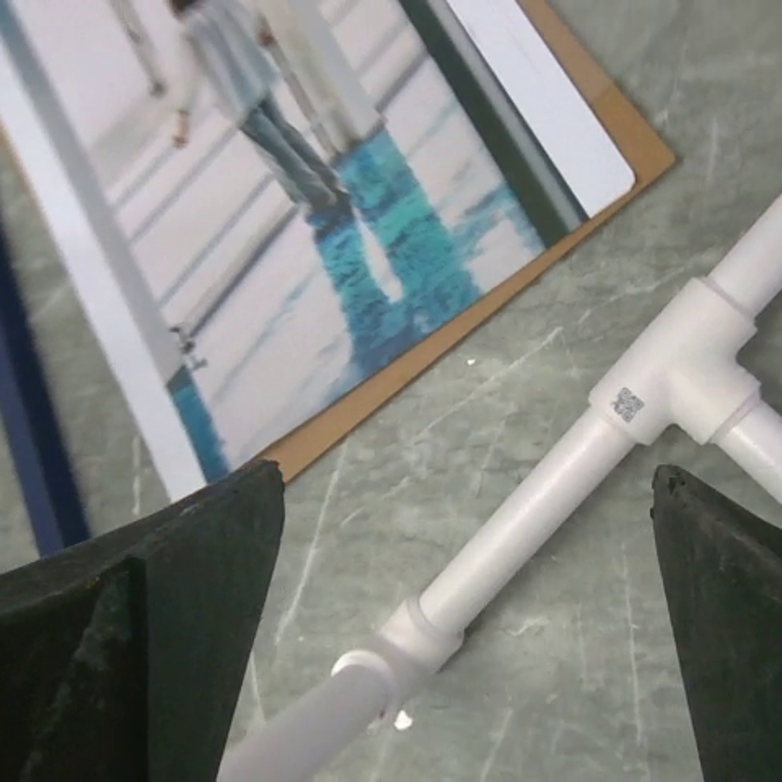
- State whether the white pipe stand @ <678, 382> appears left or right of the gripper. Format: JSON
- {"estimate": "right"}
- How far into the scene is the white pipe stand @ <678, 382>, counting from the camera, in centimetres? Format: JSON
- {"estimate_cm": 27.8}
